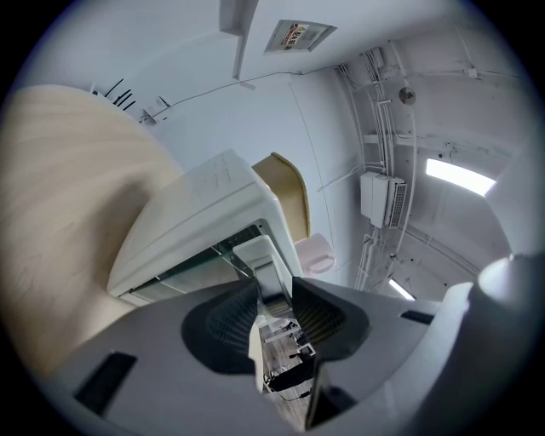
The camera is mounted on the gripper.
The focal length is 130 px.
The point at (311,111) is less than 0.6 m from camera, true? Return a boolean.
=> false
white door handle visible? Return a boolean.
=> true
